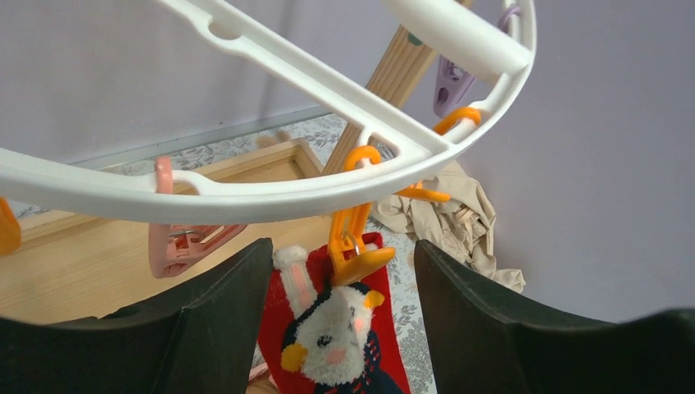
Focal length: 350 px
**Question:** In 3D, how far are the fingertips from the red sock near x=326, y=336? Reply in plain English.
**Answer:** I estimate 3.7 centimetres.

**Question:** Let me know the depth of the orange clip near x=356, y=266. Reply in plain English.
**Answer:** Somewhere near 13.3 centimetres.

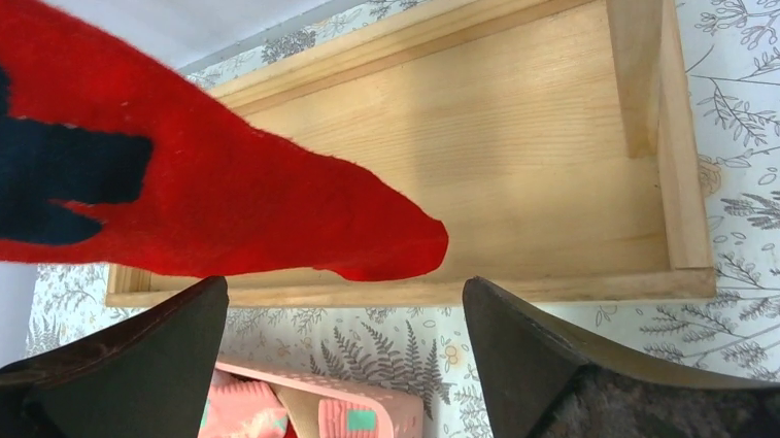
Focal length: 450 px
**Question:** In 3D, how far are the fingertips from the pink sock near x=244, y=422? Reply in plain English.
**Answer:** I estimate 29.3 centimetres.

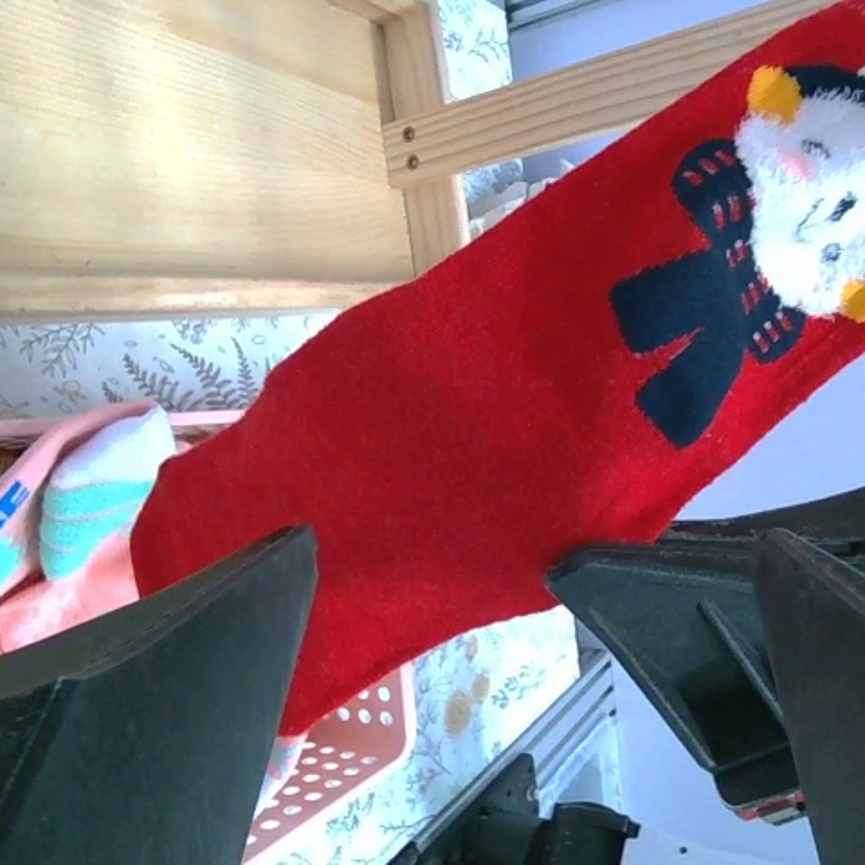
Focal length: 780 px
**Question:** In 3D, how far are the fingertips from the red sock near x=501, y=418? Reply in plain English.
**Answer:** I estimate 3.0 centimetres.

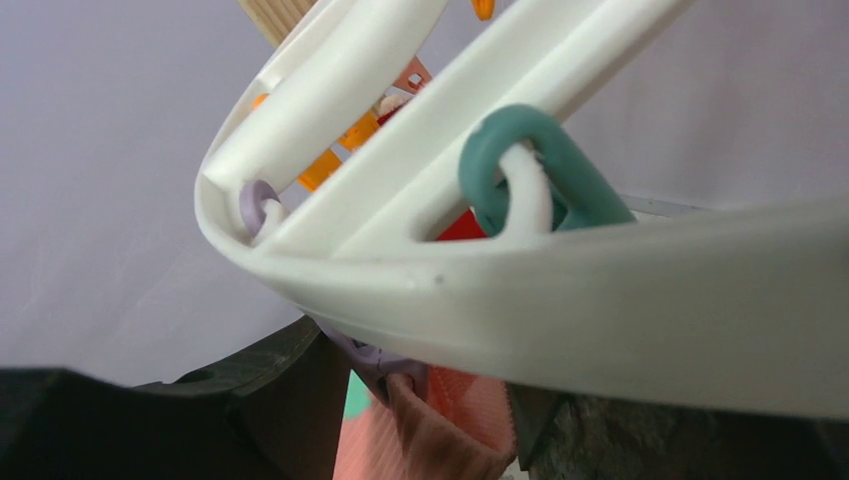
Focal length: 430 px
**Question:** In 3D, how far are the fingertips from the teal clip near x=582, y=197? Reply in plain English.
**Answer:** I estimate 8.4 centimetres.

